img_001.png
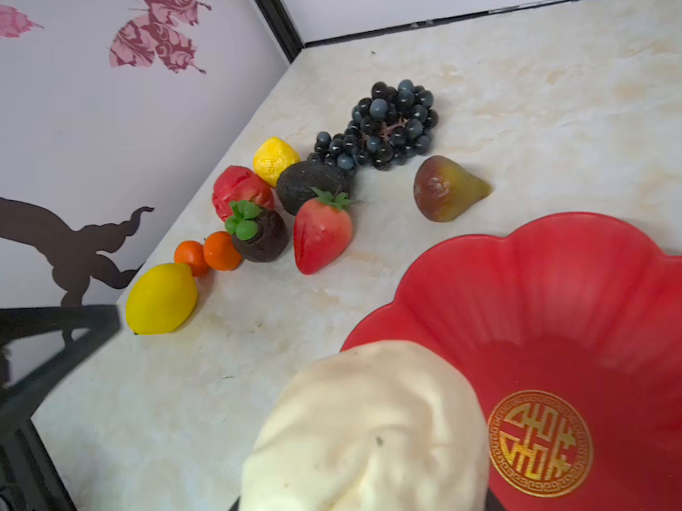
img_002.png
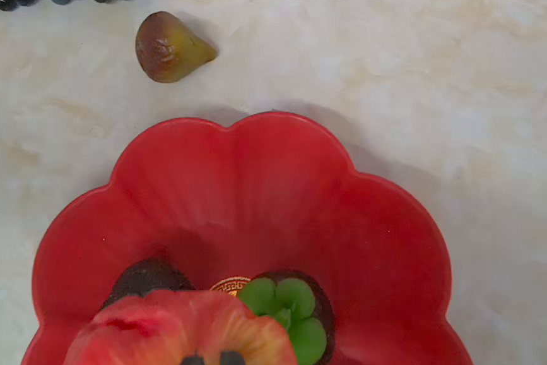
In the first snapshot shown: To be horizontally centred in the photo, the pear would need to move left.
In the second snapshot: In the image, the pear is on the left.
